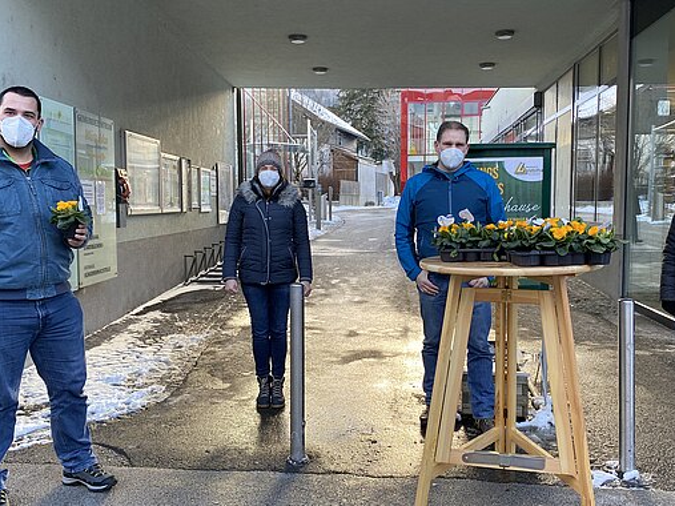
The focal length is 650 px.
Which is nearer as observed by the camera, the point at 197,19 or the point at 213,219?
the point at 197,19

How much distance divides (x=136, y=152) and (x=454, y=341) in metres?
6.54

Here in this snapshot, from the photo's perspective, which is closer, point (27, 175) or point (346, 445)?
point (27, 175)

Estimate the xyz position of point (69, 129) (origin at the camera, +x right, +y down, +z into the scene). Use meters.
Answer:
(-2.63, -1.21, 6.50)

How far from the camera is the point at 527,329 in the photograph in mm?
7286

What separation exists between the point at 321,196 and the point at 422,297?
28.1 m

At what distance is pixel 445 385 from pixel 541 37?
8.61 metres

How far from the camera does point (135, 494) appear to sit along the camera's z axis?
3.34 metres

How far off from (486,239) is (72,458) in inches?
93.5

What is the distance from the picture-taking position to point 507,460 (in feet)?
9.84

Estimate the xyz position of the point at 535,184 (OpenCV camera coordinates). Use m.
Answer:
(1.85, -0.64, 5.99)

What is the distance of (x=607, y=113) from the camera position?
962 centimetres

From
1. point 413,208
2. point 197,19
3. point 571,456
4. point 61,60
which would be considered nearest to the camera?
point 571,456

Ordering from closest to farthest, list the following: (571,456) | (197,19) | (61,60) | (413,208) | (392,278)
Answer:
(571,456) → (413,208) → (61,60) → (197,19) → (392,278)

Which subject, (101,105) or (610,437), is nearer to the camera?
(610,437)

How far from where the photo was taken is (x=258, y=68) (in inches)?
494

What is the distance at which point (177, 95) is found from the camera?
10390 mm

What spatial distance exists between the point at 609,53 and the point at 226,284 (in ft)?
25.1

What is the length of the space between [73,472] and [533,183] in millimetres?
4477

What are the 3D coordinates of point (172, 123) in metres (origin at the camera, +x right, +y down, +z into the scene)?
(-2.56, -2.02, 10.19)

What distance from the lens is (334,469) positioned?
361 centimetres

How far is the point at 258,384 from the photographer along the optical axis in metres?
4.85

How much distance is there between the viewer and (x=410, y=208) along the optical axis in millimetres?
3895
